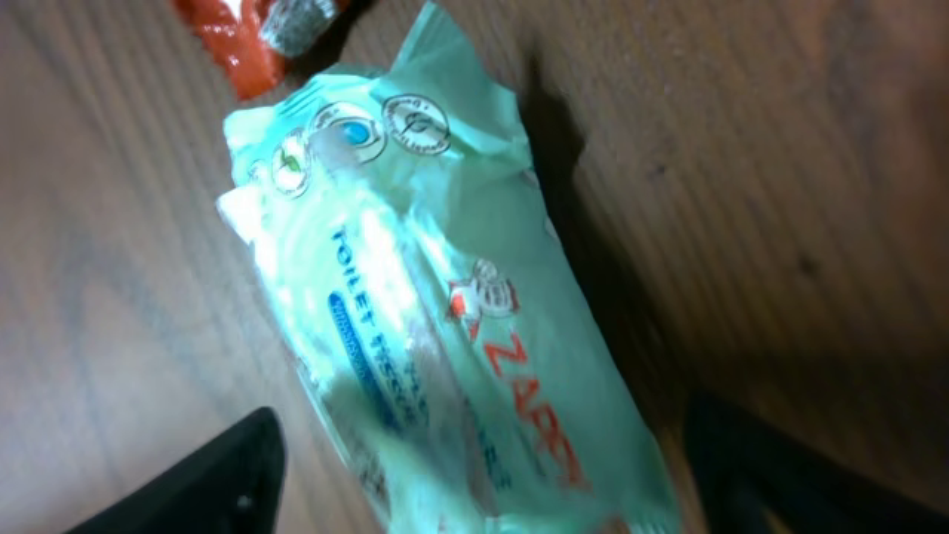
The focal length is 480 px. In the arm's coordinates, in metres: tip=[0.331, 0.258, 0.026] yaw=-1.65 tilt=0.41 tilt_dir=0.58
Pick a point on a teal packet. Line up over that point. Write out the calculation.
Teal packet: at (383, 208)
Where the gripper would land: (469, 441)
Gap right in the image ≈ -0.013 m
Gap up in the image ≈ 0.046 m
Image right, in the arm's axes = (cos(yaw), sin(yaw)) = (cos(-1.65), sin(-1.65)) = (-0.079, -0.997)
Image up, in the arm's axes = (-sin(yaw), cos(yaw)) = (0.997, -0.079)
Move = gap right * image right + gap up * image up = -0.013 * (-0.079, -0.997) + 0.046 * (0.997, -0.079) = (0.047, 0.009) m
Target = tip + move = (0.331, 0.258) + (0.047, 0.009) = (0.378, 0.267) m
Distance to move = sqrt(0.047^2 + 0.009^2) = 0.048 m
Lined up before the move (within 0.02 m)? 0.048 >= 0.02, so no
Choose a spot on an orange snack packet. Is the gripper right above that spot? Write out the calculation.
Orange snack packet: at (255, 31)
Where the gripper would land: (469, 441)
Gap right in the image ≈ -0.056 m
Gap up in the image ≈ 0.087 m
Image right, in the arm's axes = (cos(yaw), sin(yaw)) = (cos(-1.65), sin(-1.65)) = (-0.079, -0.997)
Image up, in the arm's axes = (-sin(yaw), cos(yaw)) = (0.997, -0.079)
Move = gap right * image right + gap up * image up = -0.056 * (-0.079, -0.997) + 0.087 * (0.997, -0.079) = (0.091, 0.049) m
Target = tip + move = (0.331, 0.258) + (0.091, 0.049) = (0.422, 0.307) m
Distance to move = sqrt(0.091^2 + 0.049^2) = 0.103 m
Lined up (within 0.02 m)? 0.103 >= 0.02, so no
